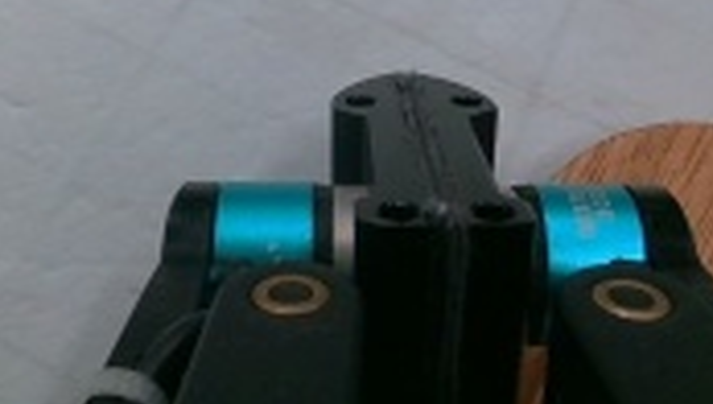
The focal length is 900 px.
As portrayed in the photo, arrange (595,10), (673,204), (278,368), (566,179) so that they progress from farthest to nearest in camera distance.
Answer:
(595,10) → (566,179) → (673,204) → (278,368)

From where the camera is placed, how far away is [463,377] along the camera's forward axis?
7.6cm

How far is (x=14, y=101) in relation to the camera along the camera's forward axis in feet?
0.359

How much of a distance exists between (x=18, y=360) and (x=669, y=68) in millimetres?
92

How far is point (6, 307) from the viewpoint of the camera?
0.333 ft

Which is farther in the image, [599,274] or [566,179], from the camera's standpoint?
[566,179]

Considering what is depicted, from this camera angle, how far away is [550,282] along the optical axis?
0.078 metres

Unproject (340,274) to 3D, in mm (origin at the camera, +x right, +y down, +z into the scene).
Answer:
(-1, 5, 70)

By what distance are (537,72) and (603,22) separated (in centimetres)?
1.3

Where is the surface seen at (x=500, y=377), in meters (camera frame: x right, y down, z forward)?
(0.012, 0.014, 0.077)

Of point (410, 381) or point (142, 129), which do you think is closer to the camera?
point (410, 381)

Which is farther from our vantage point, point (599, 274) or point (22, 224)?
point (22, 224)

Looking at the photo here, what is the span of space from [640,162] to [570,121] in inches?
0.72

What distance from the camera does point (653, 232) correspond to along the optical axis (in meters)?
0.080

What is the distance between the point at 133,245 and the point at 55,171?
0.045 ft

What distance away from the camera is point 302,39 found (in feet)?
0.386

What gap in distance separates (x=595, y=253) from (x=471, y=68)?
4.7 cm

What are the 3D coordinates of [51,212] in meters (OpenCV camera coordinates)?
(-0.037, 0.001, 0.106)

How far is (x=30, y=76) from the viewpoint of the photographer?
0.363 feet

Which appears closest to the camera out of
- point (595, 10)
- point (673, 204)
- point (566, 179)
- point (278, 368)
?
point (278, 368)

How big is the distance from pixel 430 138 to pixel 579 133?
0.039 metres

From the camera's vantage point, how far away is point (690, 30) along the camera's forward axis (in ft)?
0.416

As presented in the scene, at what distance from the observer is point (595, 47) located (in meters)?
0.124
